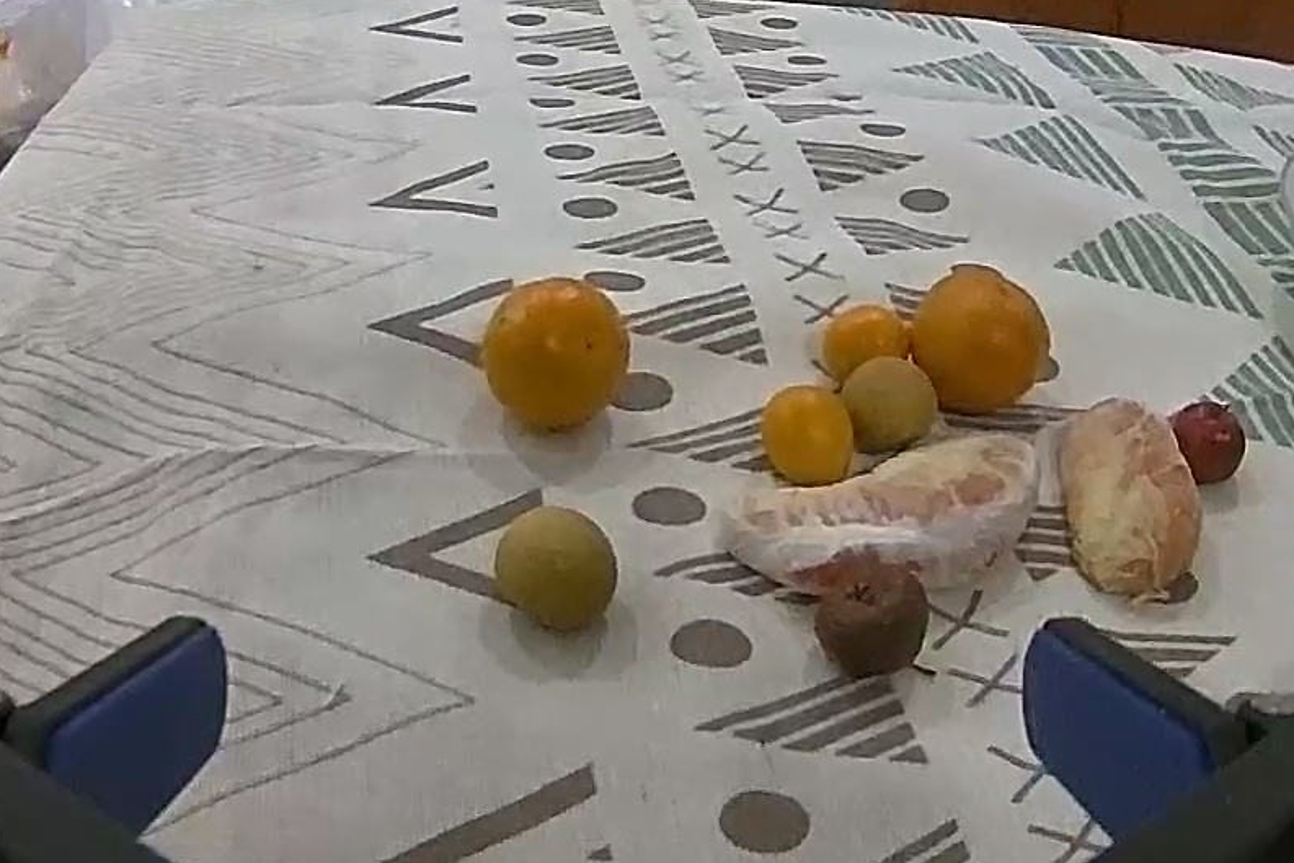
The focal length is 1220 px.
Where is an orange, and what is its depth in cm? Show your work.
Location: (549, 351)
Endpoints: (521, 420), (588, 285)
Size in the image = sqrt((588 - 521)^2 + (420 - 285)^2) = 151 px
Real size: about 4.0 cm
Distance = focal length * real size / size in the image = 1220 * 4.0 / 151 = 32.3 cm
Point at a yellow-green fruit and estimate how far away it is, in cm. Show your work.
Location: (558, 565)
Endpoints: (499, 538), (613, 595)
Size in the image = sqrt((613 - 499)^2 + (595 - 538)^2) = 127 px
Real size: about 2.8 cm
Distance = focal length * real size / size in the image = 1220 * 2.8 / 127 = 26.9 cm
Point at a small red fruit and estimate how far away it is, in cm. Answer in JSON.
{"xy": [1211, 439], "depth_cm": 32.4}
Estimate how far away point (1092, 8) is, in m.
0.897
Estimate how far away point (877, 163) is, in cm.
45.9
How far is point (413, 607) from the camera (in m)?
0.269
